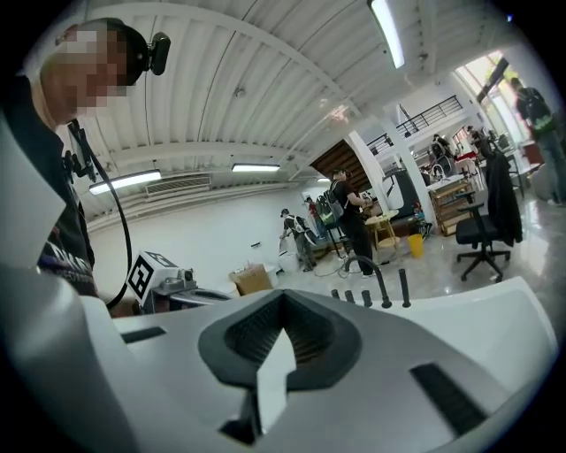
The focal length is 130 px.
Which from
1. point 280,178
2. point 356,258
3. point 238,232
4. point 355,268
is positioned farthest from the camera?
point 280,178

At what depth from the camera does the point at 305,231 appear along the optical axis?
9.904 feet

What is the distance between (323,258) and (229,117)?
11.039ft

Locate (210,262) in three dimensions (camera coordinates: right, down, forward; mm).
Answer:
(-1582, 882, 2657)

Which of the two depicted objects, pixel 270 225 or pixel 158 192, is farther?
pixel 270 225

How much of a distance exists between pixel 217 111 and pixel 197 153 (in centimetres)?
65.8

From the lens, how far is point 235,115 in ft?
4.80

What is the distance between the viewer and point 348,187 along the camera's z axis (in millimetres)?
1512

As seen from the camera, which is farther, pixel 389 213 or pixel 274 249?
pixel 274 249

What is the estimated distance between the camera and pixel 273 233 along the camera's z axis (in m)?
3.82

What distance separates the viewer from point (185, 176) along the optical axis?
2.03 meters

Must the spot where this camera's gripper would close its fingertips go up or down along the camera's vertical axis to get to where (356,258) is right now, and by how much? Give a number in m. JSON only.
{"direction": "down", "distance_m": 0.119}

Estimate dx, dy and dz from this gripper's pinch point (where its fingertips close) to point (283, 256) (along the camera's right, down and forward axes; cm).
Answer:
(2.5, 83.3, 330.1)

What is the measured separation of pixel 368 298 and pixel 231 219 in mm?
3205

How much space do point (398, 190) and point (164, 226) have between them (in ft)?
16.31

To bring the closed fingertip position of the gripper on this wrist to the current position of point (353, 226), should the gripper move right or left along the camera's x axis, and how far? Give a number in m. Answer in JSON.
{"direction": "right", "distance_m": 0.878}

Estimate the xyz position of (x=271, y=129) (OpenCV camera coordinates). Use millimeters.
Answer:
(-197, -1560, 2011)

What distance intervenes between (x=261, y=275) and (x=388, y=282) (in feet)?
6.65

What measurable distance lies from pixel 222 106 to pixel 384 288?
220.2 cm

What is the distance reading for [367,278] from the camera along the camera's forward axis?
1.60 m

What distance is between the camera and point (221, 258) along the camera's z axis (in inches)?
111.17

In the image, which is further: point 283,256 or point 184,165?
point 283,256

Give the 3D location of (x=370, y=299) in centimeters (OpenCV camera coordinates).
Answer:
(43.7, 38.9, 54.9)

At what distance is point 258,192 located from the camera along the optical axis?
3.88 m

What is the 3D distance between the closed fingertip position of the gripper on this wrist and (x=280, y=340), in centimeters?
104.7

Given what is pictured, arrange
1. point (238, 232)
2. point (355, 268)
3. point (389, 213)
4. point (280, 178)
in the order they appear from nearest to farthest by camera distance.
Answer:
point (389, 213), point (355, 268), point (238, 232), point (280, 178)

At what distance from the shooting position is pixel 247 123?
1.69 meters
